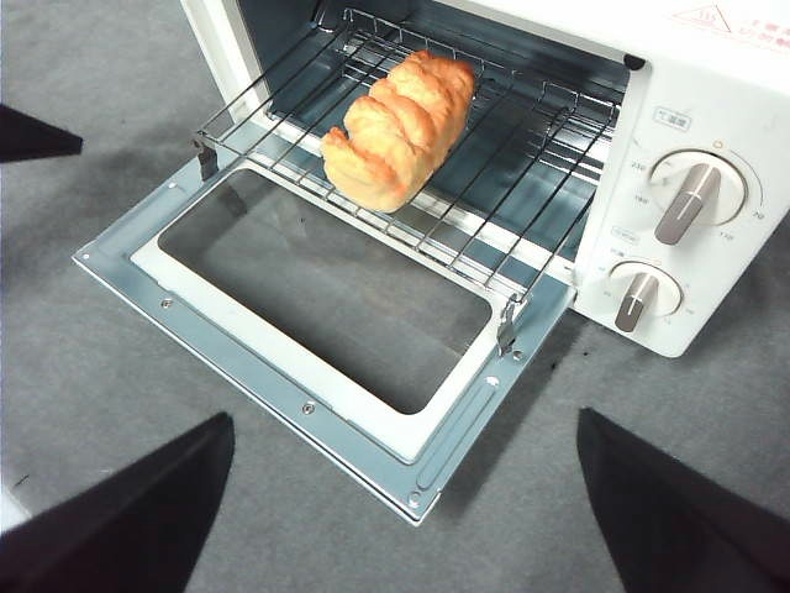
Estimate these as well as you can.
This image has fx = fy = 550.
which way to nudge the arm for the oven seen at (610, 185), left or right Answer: Right
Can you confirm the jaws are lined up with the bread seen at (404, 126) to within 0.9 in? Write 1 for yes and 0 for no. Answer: 0
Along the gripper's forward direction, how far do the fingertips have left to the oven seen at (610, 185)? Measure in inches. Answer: 6.0 in
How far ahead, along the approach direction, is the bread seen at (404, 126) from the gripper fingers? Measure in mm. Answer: 224 mm
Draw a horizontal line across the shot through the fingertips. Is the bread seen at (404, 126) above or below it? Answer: Above
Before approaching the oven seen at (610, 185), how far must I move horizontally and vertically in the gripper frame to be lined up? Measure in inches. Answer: 3.7 in to the right / 1.0 in up
